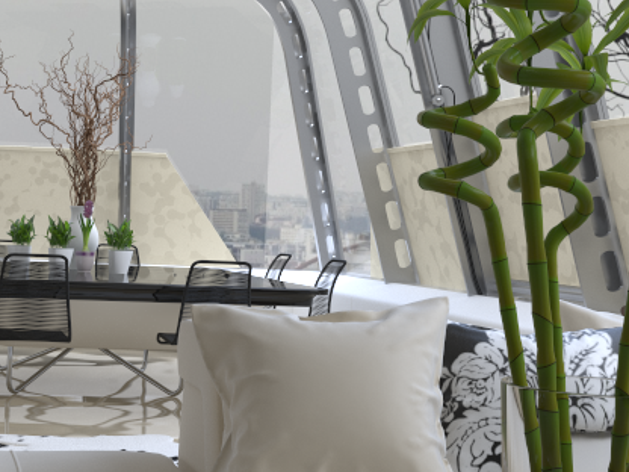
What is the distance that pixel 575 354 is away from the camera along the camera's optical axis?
10.2 feet

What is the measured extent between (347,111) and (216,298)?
9.15 ft

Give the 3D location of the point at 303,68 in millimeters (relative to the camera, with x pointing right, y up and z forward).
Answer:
(-101, 1438, 11527)

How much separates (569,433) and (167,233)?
416 inches

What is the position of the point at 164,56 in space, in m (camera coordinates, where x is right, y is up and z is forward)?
(-1.30, 1.55, 11.53)

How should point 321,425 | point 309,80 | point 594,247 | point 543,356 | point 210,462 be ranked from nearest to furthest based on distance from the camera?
point 543,356 → point 321,425 → point 210,462 → point 594,247 → point 309,80

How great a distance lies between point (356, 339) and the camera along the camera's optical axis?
2.99 meters

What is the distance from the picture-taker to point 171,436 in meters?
6.95

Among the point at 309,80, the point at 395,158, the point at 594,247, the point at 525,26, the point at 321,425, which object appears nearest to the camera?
the point at 525,26

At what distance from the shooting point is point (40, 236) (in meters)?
11.9

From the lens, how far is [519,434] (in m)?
1.52

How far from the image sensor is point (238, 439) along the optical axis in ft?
9.58

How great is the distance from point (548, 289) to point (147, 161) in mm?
10377

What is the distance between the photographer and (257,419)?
2903mm

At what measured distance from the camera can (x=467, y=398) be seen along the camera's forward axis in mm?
3055

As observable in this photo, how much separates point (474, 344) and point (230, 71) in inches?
342

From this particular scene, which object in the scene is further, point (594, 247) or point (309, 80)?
point (309, 80)

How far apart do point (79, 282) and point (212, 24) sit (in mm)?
4567

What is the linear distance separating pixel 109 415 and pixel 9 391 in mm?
950

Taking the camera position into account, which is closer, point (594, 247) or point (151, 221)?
point (594, 247)

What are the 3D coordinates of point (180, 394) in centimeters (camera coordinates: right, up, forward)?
(-87, -103, 869)

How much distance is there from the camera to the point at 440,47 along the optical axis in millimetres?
8498

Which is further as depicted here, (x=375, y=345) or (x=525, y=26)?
(x=375, y=345)
